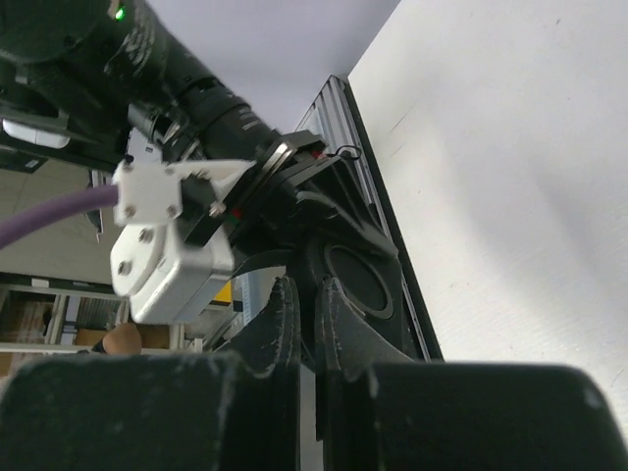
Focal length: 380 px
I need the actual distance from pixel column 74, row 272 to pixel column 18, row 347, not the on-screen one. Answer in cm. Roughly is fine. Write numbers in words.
fifty centimetres
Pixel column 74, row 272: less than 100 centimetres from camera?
no
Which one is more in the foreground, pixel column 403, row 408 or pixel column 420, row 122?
pixel column 403, row 408
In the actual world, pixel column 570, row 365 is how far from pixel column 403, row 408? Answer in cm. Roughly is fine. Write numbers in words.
thirty-five centimetres
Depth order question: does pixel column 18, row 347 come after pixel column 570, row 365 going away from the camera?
yes
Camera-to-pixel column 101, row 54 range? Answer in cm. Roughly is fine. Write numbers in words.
fifteen centimetres
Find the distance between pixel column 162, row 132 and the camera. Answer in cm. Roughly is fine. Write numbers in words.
twenty-two centimetres
